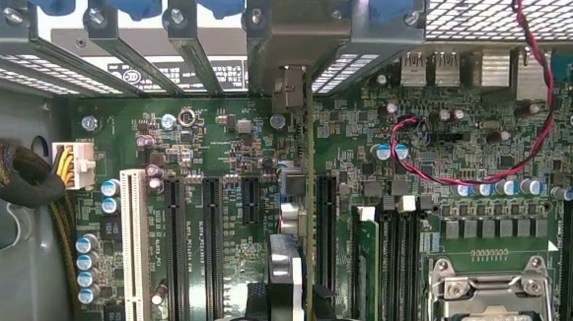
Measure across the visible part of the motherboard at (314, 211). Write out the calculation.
Real span: about 27.7 cm
Edges: (76, 193), (570, 232)
Apparent span = sqrt((570 - 76)^2 + (232 - 193)^2) = 496 px
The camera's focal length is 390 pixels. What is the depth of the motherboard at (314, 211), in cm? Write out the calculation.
Depth = focal length * real span / apparent span = 390 * 27.7 / 496 = 21.8 cm
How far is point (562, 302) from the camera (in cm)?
22.3
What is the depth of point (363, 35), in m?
0.102
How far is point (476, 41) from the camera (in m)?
0.176
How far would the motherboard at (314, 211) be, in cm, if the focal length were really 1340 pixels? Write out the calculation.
Depth = focal length * real span / apparent span = 1340 * 27.7 / 496 = 74.8 cm
